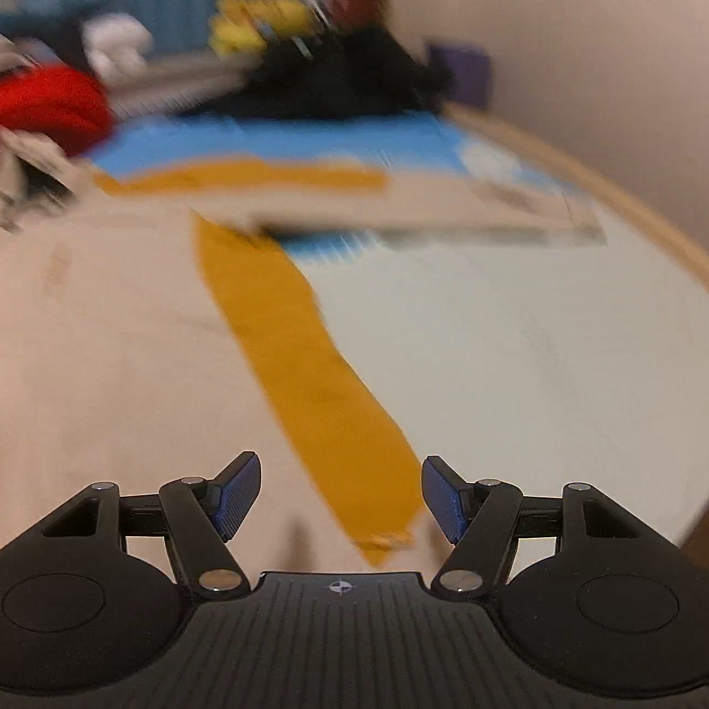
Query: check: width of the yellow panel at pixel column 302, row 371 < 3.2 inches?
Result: Yes
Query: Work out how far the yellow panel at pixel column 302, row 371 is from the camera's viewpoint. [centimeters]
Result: Roughly 27 centimeters
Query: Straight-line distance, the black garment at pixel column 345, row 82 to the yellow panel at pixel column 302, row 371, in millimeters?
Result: Roughly 827 millimeters
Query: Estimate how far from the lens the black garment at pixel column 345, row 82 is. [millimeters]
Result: Roughly 772 millimeters
